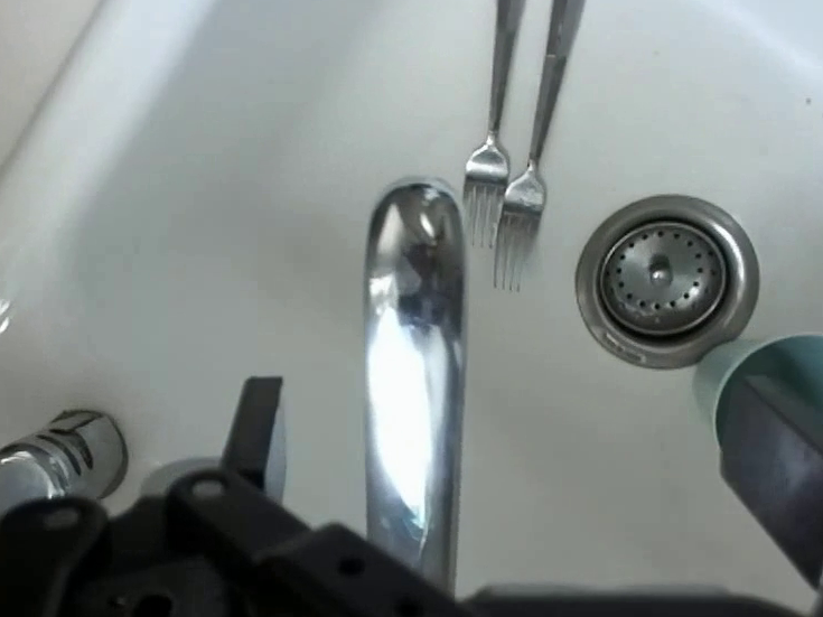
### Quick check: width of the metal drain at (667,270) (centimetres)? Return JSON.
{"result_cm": 12}

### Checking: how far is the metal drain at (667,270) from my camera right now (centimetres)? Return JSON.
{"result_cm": 55}

